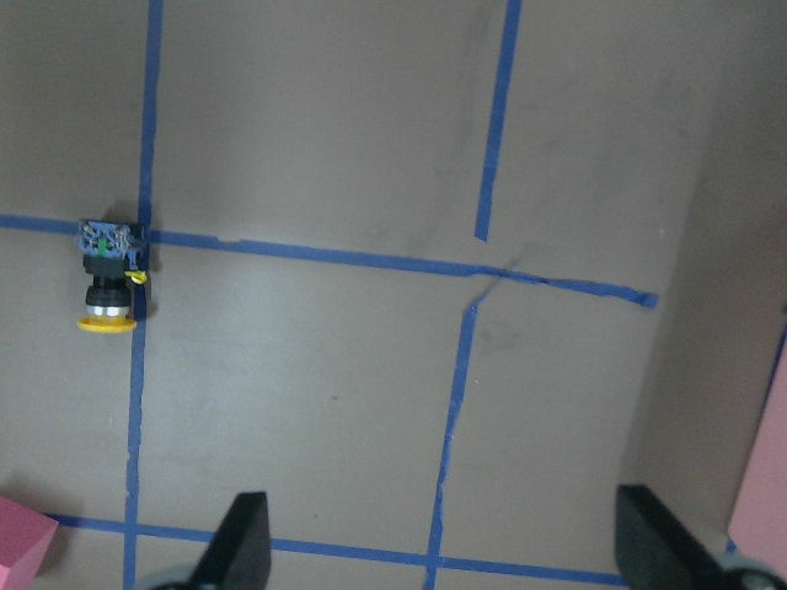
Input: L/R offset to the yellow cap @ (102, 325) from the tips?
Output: 215 mm left
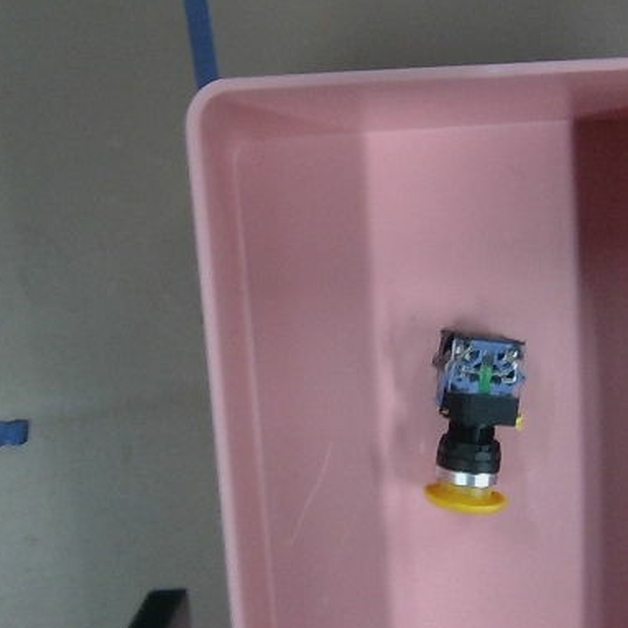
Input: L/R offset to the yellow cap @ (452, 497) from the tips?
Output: 29 mm right
